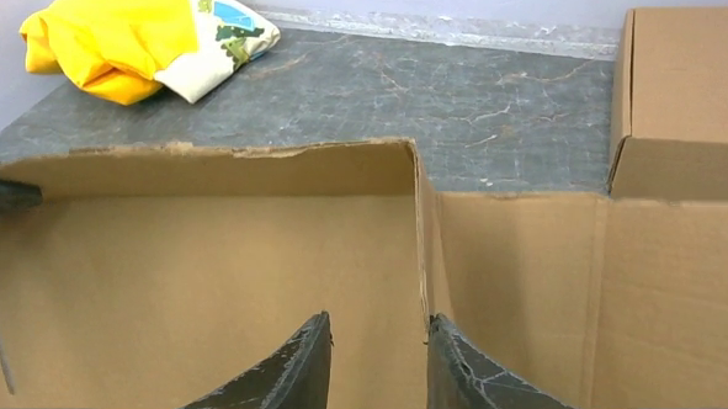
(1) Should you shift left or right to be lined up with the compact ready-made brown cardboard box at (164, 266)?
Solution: From the hand's current position, the compact ready-made brown cardboard box at (164, 266) is to the left.
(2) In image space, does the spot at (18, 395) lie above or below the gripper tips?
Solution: The spot at (18, 395) appears below the gripper tips in the photo.
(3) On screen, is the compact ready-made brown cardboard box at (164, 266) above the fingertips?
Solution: Yes.
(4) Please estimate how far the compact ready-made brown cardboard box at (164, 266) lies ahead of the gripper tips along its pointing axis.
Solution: Along the tool axis, the compact ready-made brown cardboard box at (164, 266) sits beyond the tool tip by 7.1 centimetres.
